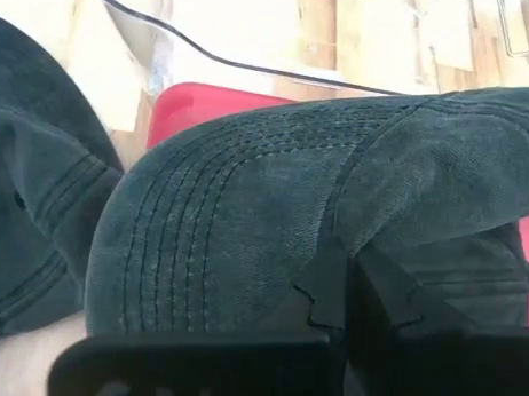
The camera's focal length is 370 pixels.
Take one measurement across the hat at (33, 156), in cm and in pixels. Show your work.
Physical size: about 16.5 cm
Edge pixels: (33, 41), (33, 329)
Apparent size = 329 - 41 = 288 px
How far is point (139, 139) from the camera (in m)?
0.243
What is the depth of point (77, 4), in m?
0.259
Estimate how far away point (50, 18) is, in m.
0.250
